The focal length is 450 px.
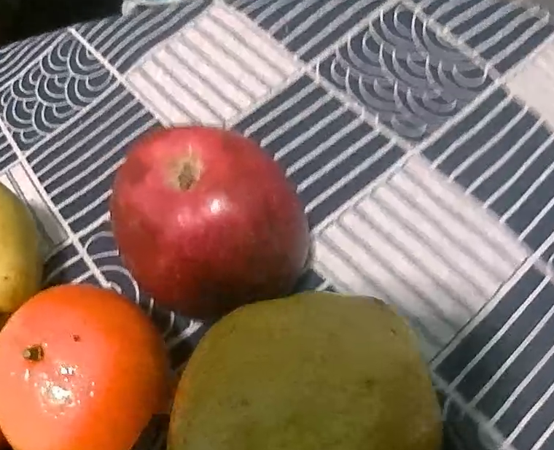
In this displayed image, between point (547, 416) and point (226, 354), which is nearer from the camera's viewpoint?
point (226, 354)

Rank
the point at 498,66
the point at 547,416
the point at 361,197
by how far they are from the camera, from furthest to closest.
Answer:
the point at 498,66 > the point at 361,197 > the point at 547,416

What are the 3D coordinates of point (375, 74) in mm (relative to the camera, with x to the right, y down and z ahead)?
(50, -81, 225)

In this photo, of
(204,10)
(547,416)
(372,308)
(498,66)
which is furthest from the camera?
(204,10)

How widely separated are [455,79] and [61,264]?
216 mm

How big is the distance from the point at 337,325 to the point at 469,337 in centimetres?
8.8

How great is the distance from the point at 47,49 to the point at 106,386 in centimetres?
24.9

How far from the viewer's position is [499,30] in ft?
0.734

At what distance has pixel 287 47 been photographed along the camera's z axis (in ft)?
0.771

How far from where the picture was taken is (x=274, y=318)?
0.102 meters

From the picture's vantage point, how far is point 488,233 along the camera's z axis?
0.181m

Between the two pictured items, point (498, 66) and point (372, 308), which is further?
point (498, 66)

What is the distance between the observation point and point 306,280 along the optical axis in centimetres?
18.1

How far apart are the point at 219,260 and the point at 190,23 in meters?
0.176

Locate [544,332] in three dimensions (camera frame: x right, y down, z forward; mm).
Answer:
(108, 40, 154)

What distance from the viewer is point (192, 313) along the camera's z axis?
15.3 centimetres

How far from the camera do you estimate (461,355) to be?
156mm

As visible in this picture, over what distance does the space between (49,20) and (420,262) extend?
2.376 ft

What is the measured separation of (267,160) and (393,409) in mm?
93

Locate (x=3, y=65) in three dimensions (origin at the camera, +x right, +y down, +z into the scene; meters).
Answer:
(-0.194, -0.123, 0.265)

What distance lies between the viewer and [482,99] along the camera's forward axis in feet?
0.697

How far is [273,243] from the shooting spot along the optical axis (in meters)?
0.143

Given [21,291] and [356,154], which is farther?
[356,154]
